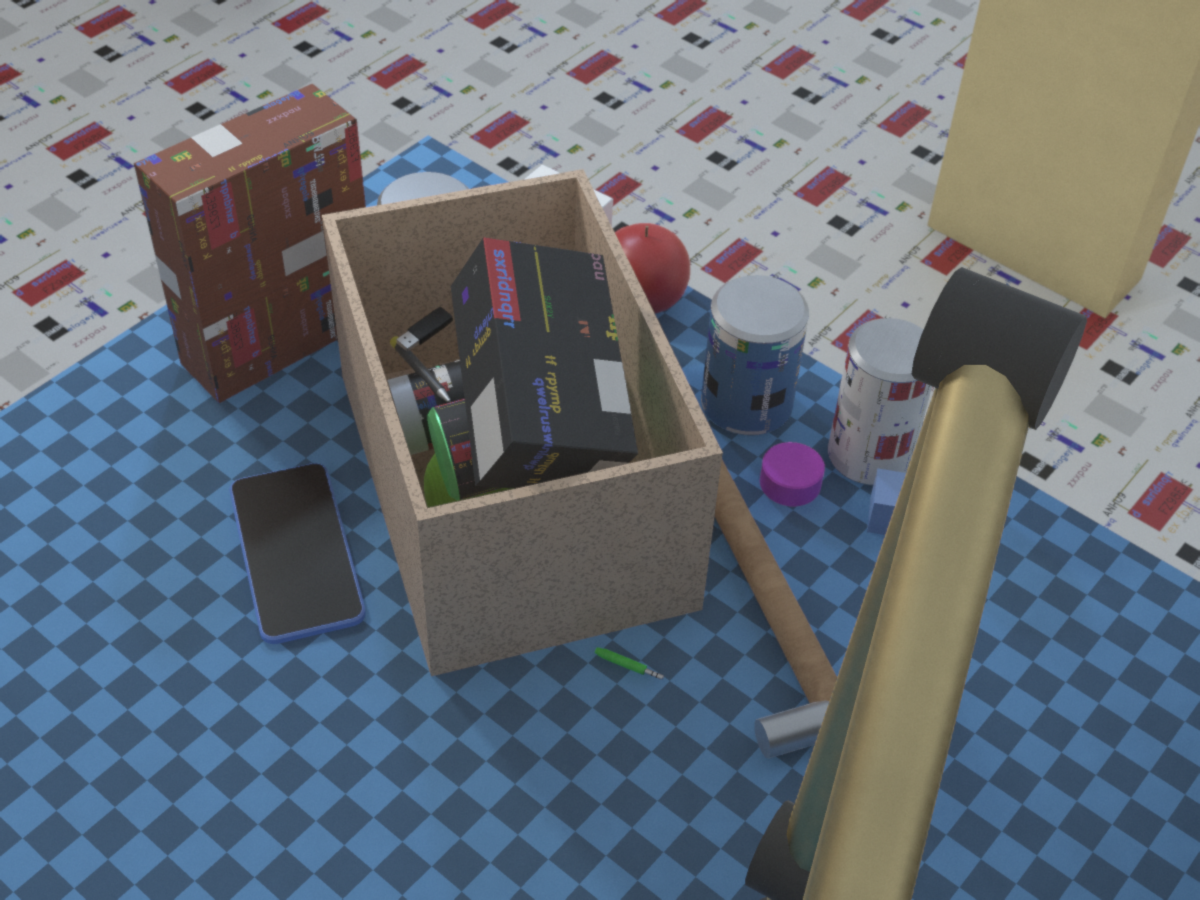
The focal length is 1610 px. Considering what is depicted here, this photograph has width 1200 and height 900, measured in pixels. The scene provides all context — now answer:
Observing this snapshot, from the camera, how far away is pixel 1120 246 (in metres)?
2.531

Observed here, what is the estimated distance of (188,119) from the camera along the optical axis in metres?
2.919

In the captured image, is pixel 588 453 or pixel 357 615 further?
pixel 357 615

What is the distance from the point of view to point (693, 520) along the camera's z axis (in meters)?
1.073

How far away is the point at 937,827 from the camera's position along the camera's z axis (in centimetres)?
104.5

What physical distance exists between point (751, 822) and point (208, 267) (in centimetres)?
55.6

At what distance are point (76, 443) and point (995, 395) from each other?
816 millimetres

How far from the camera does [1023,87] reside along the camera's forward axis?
2481 mm

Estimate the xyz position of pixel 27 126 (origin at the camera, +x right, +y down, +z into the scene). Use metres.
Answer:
(-1.031, -0.583, 2.892)

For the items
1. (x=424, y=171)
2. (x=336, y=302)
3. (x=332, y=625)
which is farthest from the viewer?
(x=424, y=171)

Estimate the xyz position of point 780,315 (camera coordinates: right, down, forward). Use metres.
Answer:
(0.135, -0.101, 1.203)

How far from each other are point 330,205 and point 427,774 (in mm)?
445

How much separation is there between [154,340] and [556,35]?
1.966 m

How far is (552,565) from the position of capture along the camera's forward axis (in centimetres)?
106.1

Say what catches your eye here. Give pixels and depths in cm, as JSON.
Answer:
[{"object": "can", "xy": [878, 401], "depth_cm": 116.7}, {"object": "cylinder", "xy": [791, 474], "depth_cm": 121.4}]

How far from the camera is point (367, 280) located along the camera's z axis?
1221 millimetres

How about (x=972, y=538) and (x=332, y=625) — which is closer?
(x=972, y=538)

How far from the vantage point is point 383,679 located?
110.8 cm
